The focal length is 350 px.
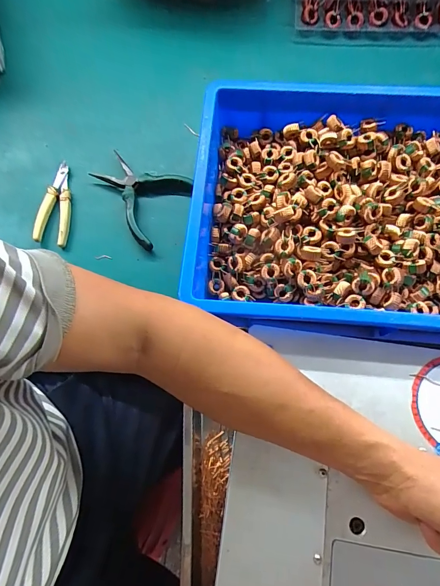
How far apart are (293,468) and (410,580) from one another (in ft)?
0.445

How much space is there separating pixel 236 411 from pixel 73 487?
8.42 inches

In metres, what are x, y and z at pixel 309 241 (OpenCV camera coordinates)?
(0.098, -0.057, 0.383)

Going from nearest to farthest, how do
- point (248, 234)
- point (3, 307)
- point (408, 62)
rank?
point (3, 307), point (248, 234), point (408, 62)

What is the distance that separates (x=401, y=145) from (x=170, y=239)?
30.3 centimetres

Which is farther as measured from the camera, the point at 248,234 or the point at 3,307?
the point at 248,234

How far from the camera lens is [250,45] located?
570mm

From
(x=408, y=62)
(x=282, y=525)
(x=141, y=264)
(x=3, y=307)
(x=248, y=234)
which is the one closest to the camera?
(x=3, y=307)

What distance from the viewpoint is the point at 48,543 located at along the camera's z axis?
33.4cm

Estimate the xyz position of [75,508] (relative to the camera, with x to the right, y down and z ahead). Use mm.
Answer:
(-152, 227, 365)

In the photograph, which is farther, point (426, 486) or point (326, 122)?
point (326, 122)

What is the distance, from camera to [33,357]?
247 mm

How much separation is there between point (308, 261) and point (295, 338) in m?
0.085

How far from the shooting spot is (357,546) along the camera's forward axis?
1.043 ft

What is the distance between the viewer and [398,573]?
310 mm

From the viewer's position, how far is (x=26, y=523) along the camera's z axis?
31.1cm

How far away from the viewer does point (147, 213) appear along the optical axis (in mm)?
466

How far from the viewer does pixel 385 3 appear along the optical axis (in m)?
0.536

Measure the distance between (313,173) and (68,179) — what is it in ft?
1.064

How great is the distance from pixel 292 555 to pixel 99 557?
0.280m

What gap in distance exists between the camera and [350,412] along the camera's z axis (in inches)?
11.60

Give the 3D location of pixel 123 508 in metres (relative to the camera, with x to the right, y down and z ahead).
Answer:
(-0.130, 0.293, 0.470)

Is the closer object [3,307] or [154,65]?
[3,307]
